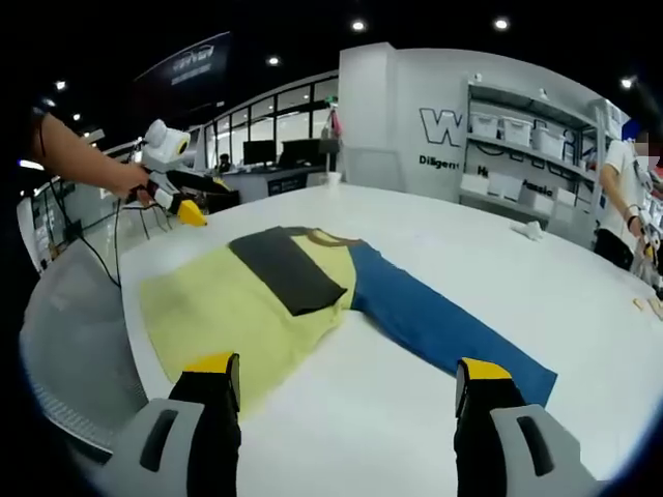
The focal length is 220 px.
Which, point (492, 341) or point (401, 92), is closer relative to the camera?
point (492, 341)

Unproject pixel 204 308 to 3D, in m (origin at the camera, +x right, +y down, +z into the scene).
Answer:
(-0.209, 0.073, 0.276)

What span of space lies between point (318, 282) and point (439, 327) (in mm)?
193

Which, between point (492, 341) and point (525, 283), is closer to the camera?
point (492, 341)

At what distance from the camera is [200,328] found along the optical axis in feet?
0.781

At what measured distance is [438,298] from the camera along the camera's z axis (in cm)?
31.1

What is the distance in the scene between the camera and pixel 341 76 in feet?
7.162

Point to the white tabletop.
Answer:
(580, 311)

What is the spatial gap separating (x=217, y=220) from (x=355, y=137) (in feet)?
7.831

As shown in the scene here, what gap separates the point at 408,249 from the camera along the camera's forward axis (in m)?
0.469

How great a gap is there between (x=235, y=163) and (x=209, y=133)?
187.6cm

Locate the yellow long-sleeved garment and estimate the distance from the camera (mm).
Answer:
(238, 305), 288 mm

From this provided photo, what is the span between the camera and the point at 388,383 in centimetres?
19.0

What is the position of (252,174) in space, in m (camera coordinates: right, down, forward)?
(-1.053, -0.980, 2.232)

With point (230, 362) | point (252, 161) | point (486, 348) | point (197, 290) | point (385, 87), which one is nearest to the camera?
point (230, 362)

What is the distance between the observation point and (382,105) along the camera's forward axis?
2.143 metres

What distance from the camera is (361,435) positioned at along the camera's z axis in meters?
0.141

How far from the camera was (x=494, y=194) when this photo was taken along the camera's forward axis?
1760mm

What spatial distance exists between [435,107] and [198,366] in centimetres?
293.3
